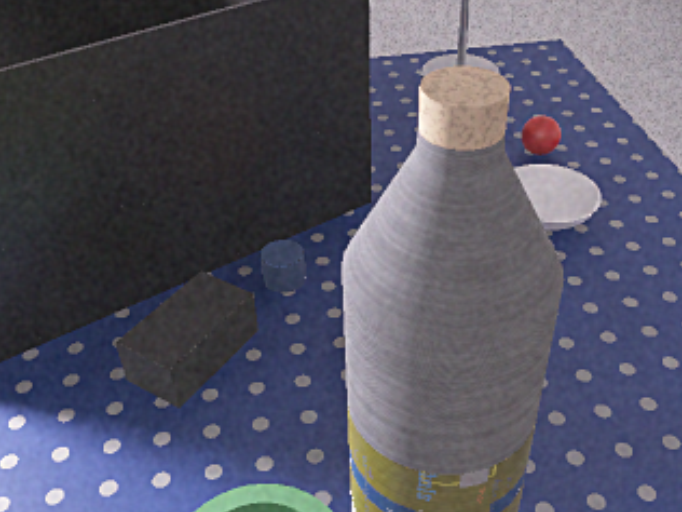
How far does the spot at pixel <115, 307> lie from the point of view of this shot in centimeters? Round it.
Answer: I'd estimate 64 cm.
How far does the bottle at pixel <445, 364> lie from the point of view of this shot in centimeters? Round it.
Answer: I'd estimate 28 cm.
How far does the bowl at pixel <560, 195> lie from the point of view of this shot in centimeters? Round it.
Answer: I'd estimate 74 cm.
